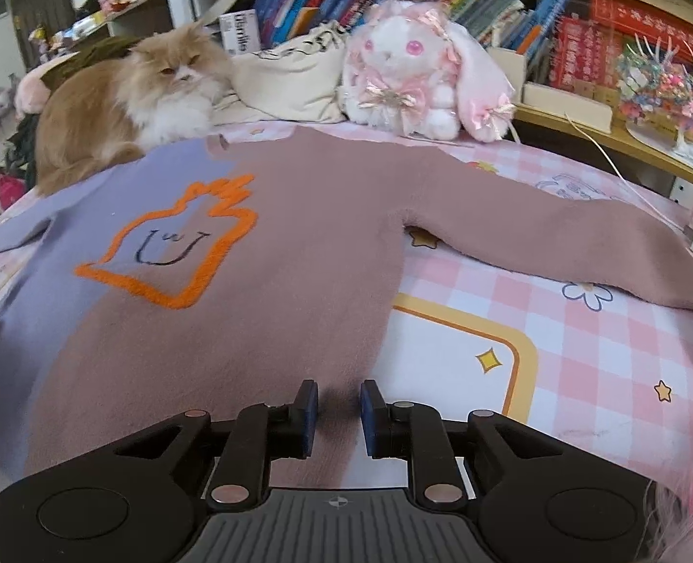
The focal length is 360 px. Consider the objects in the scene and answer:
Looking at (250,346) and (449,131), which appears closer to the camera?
(250,346)

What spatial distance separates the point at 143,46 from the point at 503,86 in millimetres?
505

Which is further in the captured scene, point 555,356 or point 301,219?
point 301,219

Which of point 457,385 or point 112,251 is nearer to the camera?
point 457,385

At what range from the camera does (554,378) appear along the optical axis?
17.3cm

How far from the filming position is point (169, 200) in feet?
1.106

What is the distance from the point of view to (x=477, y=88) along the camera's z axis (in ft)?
1.119

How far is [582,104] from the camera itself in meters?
0.354

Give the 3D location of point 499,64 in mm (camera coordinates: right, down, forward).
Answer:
(198, -283, 379)

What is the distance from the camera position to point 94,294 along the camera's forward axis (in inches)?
8.45

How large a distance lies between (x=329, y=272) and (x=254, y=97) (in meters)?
0.423

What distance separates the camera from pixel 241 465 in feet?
0.205

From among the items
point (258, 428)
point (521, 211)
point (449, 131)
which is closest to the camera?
point (258, 428)

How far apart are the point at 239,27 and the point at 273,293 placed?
0.569m

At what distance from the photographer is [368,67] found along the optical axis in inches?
15.25

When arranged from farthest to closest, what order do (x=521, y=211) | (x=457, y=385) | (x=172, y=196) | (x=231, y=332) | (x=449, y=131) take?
(x=449, y=131)
(x=172, y=196)
(x=521, y=211)
(x=231, y=332)
(x=457, y=385)

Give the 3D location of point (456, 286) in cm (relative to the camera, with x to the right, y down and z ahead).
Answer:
(7.2, 0.2, 22.9)

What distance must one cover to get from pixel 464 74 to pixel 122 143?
1.534ft

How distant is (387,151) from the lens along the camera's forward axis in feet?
1.162

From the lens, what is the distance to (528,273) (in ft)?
0.760

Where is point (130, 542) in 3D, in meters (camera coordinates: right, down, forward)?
(-0.033, 0.039, 0.037)

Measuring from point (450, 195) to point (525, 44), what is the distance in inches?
11.71

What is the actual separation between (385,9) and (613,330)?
15.71 inches
